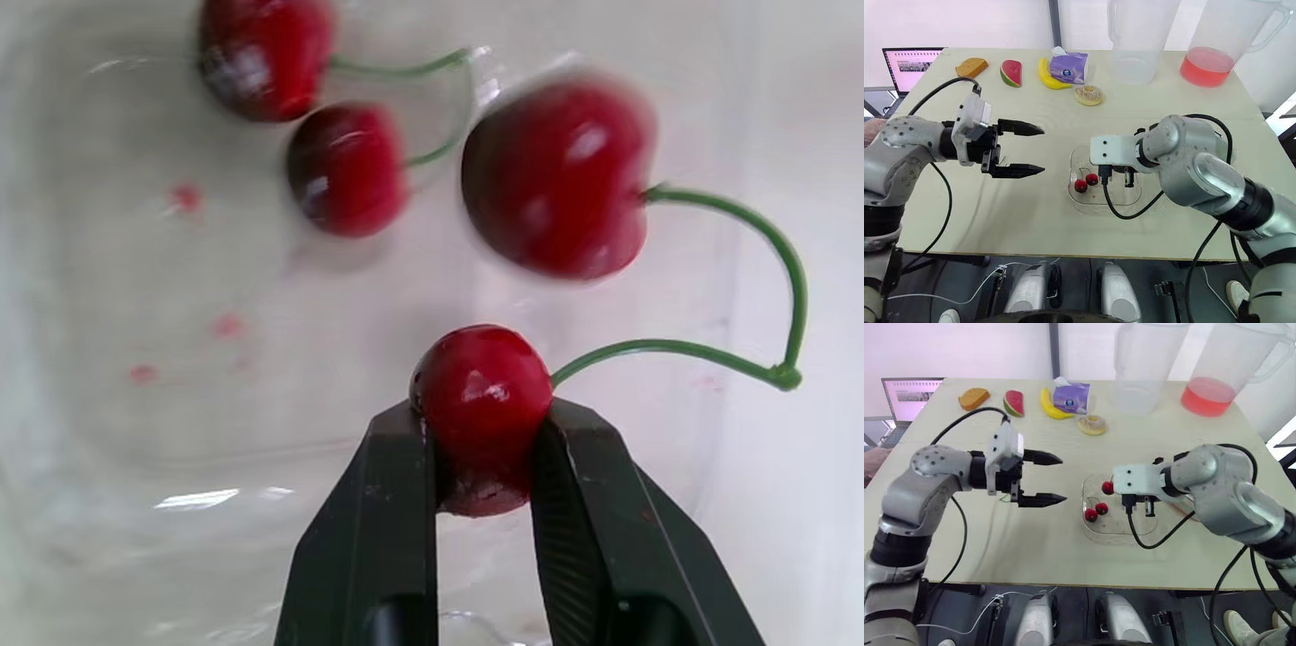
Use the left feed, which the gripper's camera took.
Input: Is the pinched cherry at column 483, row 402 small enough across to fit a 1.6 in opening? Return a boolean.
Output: True
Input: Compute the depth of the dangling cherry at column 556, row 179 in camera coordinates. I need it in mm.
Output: It's roughly 86 mm from the lens.
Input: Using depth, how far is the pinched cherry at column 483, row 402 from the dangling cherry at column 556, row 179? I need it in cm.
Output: I'd say 3.4 cm.
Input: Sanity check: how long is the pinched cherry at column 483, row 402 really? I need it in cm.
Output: 2.9 cm end to end.
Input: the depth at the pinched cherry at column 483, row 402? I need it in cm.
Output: 8.3 cm from the camera.
